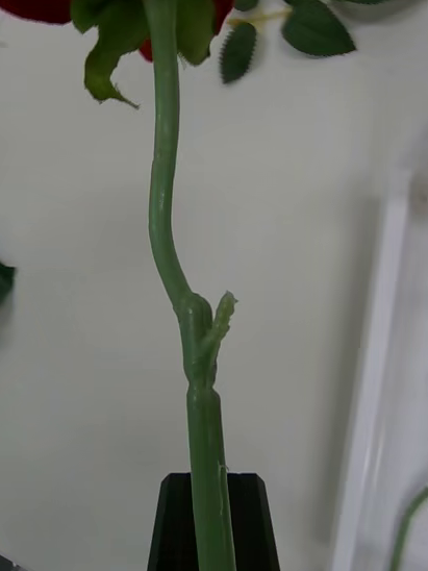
Check whether the point at x=93, y=312 lies at a greater depth than the point at x=287, y=189. Return a boolean. Answer: true
What's the camera depth reading for the point at x=175, y=446 in millimetres? Answer: 386
How far does the point at x=134, y=400 lie from the point of view of this shot in millimetres? Answer: 401
Using depth, how far is the point at x=134, y=400 from the point at x=287, y=189 in millimetres? Answer: 246
Give the depth of the point at x=252, y=400 relative to the camera. Give it in millimetres. Answer: 349
Check which of the point at x=236, y=1 and the point at x=382, y=282 is farther from the camera. Answer: point at x=236, y=1
The point at x=382, y=282 to the point at x=252, y=400, how far in millimetres? Answer: 152
What is the Euclidean distance between the point at x=93, y=312 and the point at x=175, y=446 in millimetres? Answer: 154
